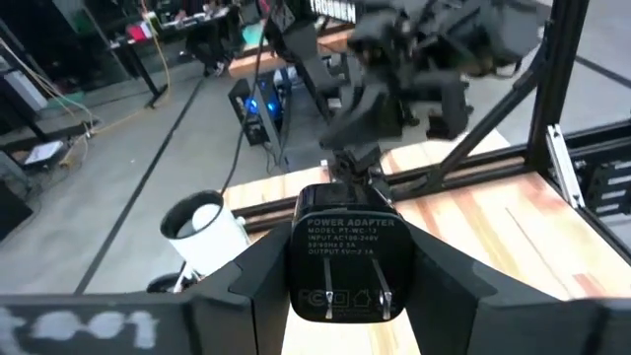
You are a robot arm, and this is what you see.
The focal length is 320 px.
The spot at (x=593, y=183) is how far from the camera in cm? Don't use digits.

sixty-six centimetres

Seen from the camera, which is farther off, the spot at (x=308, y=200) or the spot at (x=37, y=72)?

the spot at (x=37, y=72)

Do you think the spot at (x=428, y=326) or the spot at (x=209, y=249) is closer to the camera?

the spot at (x=428, y=326)

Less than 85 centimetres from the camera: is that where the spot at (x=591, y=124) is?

no

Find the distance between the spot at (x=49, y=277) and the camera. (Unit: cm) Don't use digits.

two hundred four centimetres

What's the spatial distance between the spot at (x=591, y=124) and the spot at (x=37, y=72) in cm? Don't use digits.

six hundred seventeen centimetres

